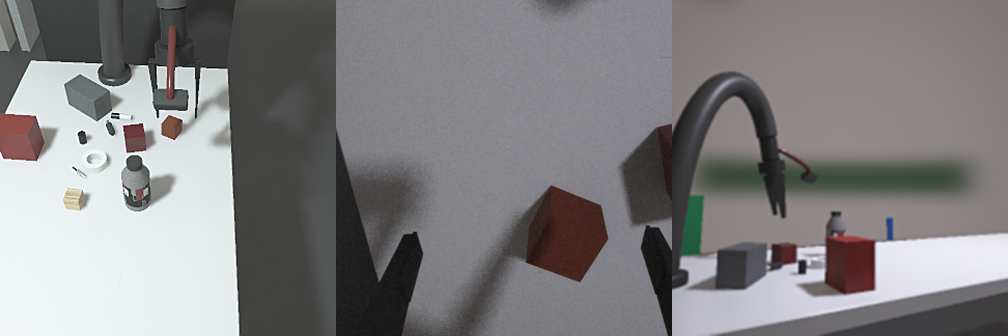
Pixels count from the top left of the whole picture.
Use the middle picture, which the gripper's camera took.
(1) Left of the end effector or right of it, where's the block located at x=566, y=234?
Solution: Right
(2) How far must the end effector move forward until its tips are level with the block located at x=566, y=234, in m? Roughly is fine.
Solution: Roughly 0.06m
